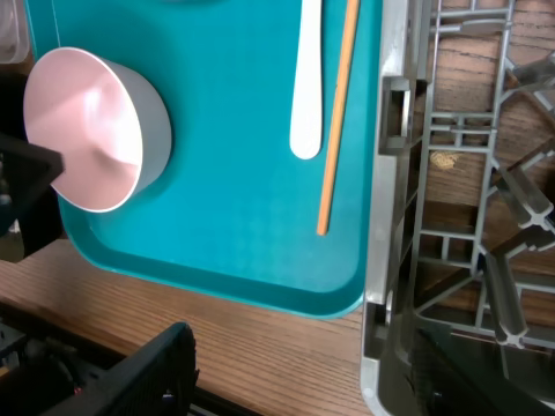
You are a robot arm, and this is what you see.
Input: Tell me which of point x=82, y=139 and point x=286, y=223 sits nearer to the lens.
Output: Point x=286, y=223.
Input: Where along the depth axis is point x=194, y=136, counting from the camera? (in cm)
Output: 29.9 centimeters.
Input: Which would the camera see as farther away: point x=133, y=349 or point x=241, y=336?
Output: Point x=133, y=349.
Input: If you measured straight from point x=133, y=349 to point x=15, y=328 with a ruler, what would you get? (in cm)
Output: 14.7 centimeters.
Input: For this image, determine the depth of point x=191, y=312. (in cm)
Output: 36.0 centimeters.
